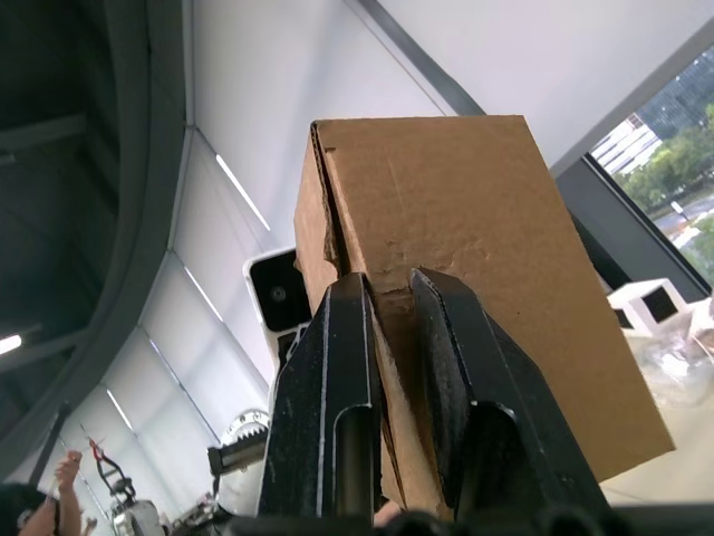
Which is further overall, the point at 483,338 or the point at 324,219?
the point at 324,219

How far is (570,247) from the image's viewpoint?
0.122 metres

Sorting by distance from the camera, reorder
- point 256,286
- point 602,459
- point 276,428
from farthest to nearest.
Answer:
point 256,286 > point 602,459 > point 276,428

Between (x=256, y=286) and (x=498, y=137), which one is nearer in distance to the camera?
(x=498, y=137)

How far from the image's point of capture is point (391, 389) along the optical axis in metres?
0.098

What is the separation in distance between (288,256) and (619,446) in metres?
0.163

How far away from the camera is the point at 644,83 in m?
0.700

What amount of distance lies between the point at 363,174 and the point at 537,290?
0.054 metres

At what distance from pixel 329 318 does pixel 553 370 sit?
6.2 cm

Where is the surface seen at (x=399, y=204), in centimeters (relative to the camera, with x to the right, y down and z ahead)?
(1.1, -1.5, 10.9)

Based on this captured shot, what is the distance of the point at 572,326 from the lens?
0.111 m

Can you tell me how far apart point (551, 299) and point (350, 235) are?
5.4 cm

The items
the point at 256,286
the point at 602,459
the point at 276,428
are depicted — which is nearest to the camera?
the point at 276,428

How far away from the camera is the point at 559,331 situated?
10.9 cm

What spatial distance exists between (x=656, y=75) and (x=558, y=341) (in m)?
0.781

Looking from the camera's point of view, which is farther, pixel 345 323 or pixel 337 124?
pixel 337 124

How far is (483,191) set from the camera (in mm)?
118

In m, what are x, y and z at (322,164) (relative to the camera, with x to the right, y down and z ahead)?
(-0.009, -0.026, 0.115)

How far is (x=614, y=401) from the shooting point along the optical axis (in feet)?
0.353

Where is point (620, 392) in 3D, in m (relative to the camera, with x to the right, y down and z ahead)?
(0.066, 0.032, 0.109)

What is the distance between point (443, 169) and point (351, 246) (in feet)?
0.111

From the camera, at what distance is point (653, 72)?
68.9 centimetres

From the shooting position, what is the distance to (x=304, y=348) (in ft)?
0.234
